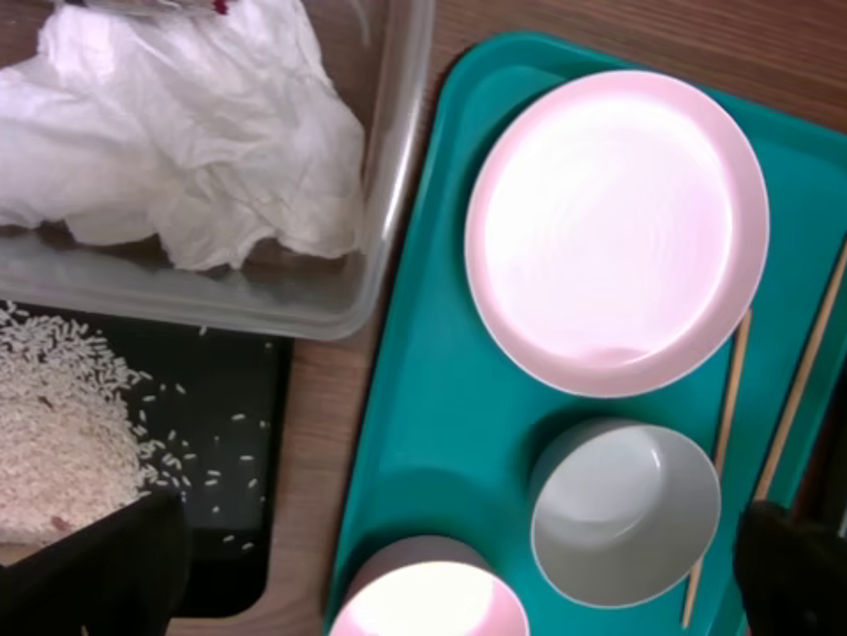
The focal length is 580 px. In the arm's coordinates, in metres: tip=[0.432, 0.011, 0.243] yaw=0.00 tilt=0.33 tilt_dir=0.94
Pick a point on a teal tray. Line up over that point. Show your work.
Teal tray: pixel (461, 423)
Going straight down, the gripper lands at: (380, 297)
Gap right in the picture ≈ 0.048 m
Gap up in the picture ≈ -0.081 m
Picture right, in the arm's axes = (cos(yaw), sin(yaw)) = (cos(0.00), sin(0.00)) = (1.000, 0.000)
Picture up, in the arm's axes = (-sin(yaw), cos(yaw)) = (0.000, 1.000)
Move = gap right * picture right + gap up * picture up = 0.048 * (1.000, 0.000) + (-0.081) * (0.000, 1.000) = (0.048, -0.081) m
Goal = tip + move = (0.432, 0.011) + (0.048, -0.081) = (0.480, -0.070) m
Length of the move = sqrt(0.048^2 + (-0.081)^2) = 0.094 m
Lined up before the move (within 0.02 m)? 0.094 >= 0.02, so no
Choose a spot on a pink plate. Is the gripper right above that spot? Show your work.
Pink plate: pixel (618, 228)
Going straight down, the gripper lands at: (380, 297)
Gap right in the picture ≈ 0.141 m
Gap up in the picture ≈ 0.039 m
Picture right, in the arm's axes = (cos(yaw), sin(yaw)) = (cos(0.00), sin(0.00)) = (1.000, 0.000)
Picture up, in the arm's axes = (-sin(yaw), cos(yaw)) = (0.000, 1.000)
Move = gap right * picture right + gap up * picture up = 0.141 * (1.000, 0.000) + 0.039 * (0.000, 1.000) = (0.141, 0.039) m
Goal = tip + move = (0.432, 0.011) + (0.141, 0.039) = (0.573, 0.050) m
Length of the move = sqrt(0.141^2 + 0.039^2) = 0.146 m
Lined up (within 0.02 m)? 0.146 >= 0.02, so no
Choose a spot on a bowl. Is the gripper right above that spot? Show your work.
Bowl: pixel (623, 479)
Going straight down, the gripper lands at: (380, 297)
Gap right in the picture ≈ 0.153 m
Gap up in the picture ≈ -0.122 m
Picture right, in the arm's axes = (cos(yaw), sin(yaw)) = (cos(0.00), sin(0.00)) = (1.000, 0.000)
Picture up, in the arm's axes = (-sin(yaw), cos(yaw)) = (0.000, 1.000)
Move = gap right * picture right + gap up * picture up = 0.153 * (1.000, 0.000) + (-0.122) * (0.000, 1.000) = (0.153, -0.122) m
Goal = tip + move = (0.432, 0.011) + (0.153, -0.122) = (0.585, -0.111) m
Length of the move = sqrt(0.153^2 + (-0.122)^2) = 0.196 m
Lined up (within 0.02 m)? 0.196 >= 0.02, so no
